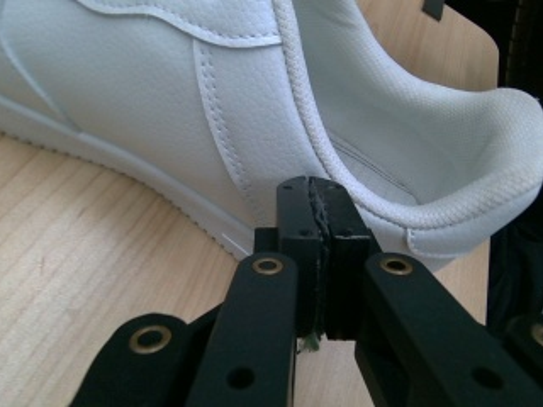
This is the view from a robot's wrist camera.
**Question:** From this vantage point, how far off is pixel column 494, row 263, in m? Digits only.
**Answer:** 0.236

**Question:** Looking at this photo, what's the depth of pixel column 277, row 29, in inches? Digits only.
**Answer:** 3.7

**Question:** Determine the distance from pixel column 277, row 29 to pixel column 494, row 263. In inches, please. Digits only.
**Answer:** 8.6

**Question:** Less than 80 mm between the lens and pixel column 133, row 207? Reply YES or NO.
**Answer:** NO

